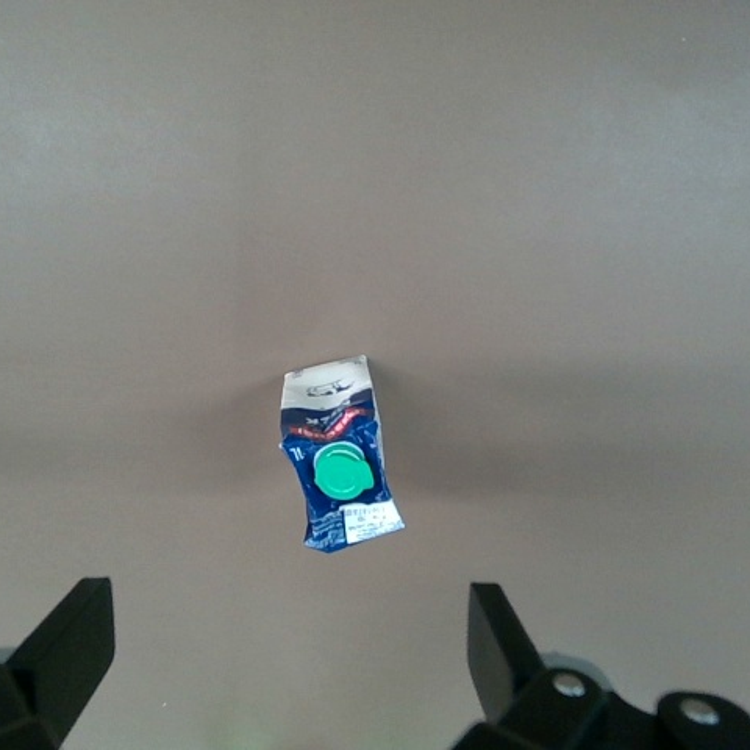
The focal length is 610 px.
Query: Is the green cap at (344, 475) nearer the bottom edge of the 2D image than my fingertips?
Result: no
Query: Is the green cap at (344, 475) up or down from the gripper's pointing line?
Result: down
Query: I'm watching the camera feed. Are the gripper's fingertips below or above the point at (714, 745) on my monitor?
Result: above
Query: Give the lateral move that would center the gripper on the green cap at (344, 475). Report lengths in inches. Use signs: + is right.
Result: 0.7
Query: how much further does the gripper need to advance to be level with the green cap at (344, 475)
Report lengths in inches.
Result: 7.5
